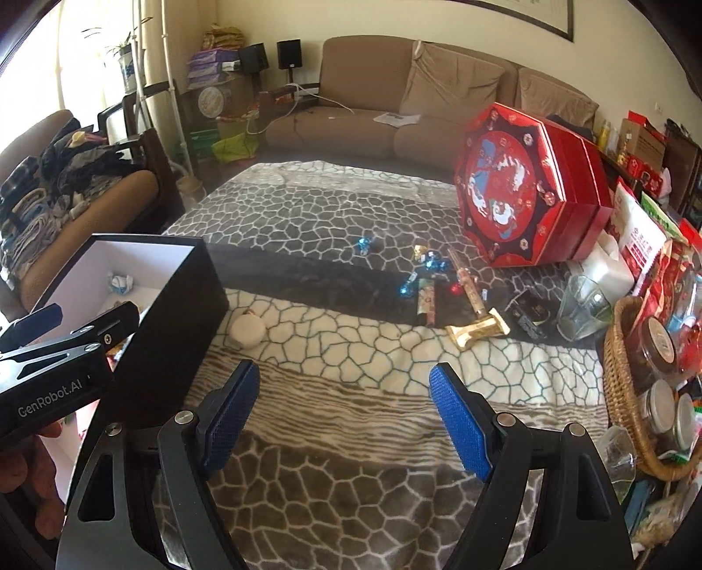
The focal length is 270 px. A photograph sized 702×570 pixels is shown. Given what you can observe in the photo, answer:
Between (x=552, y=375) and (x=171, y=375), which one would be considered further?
(x=552, y=375)

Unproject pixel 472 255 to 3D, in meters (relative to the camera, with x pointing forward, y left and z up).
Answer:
(0.428, -0.221, 0.061)

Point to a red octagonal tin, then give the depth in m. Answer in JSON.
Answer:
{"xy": [526, 188], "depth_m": 0.285}

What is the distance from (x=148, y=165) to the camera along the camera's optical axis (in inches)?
30.31

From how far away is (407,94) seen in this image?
116.2cm

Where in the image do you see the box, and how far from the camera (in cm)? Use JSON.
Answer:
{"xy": [175, 307], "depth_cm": 23.7}

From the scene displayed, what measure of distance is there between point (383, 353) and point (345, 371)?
1.97 inches

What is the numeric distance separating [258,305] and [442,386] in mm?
297

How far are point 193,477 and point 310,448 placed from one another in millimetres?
213

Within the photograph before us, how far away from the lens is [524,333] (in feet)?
1.037

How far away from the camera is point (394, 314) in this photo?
1.131 feet

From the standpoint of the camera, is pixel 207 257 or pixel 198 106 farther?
pixel 198 106

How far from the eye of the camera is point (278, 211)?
518 millimetres

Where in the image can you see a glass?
[583,307]

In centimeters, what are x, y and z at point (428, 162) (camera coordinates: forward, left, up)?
(99.4, -34.9, 53.1)

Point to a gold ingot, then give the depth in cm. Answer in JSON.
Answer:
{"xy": [475, 329], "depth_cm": 30.9}

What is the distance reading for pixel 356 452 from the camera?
230mm

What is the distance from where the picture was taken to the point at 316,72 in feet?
4.560

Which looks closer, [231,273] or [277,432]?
[277,432]

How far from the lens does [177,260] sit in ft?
0.997

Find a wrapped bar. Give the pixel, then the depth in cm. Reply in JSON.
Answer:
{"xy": [425, 302], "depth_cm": 34.6}

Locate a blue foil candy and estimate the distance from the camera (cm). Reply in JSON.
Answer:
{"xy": [363, 245], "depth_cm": 42.2}

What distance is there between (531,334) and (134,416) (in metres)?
0.473
